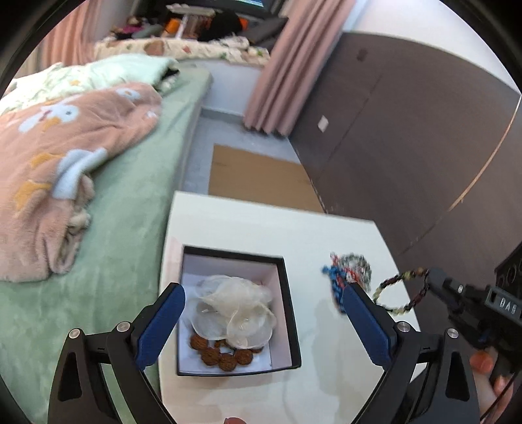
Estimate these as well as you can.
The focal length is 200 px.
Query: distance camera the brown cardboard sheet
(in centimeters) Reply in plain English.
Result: The estimated depth of the brown cardboard sheet from the camera is 111.6 centimetres.
